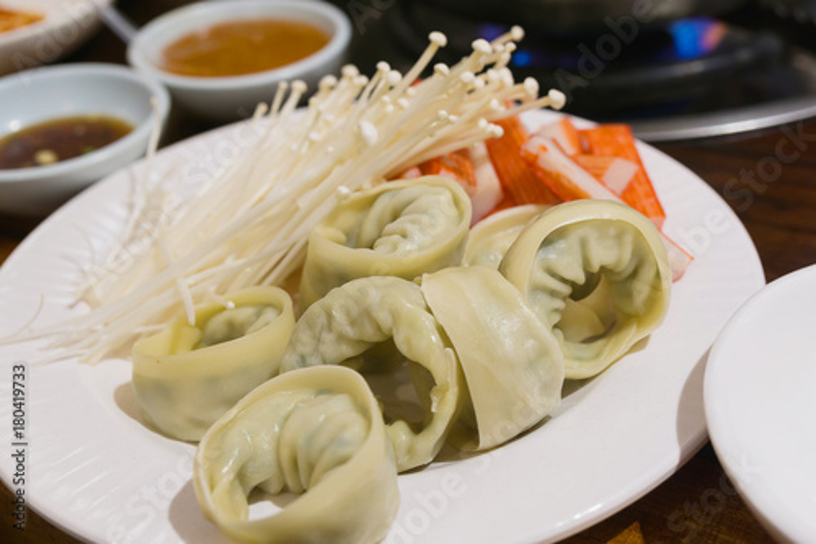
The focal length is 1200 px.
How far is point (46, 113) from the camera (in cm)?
55.4
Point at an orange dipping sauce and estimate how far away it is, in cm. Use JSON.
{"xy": [242, 48], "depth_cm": 60.3}
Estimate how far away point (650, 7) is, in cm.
53.2
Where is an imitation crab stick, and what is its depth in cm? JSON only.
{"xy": [583, 187], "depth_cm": 39.8}
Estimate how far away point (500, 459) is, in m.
0.337
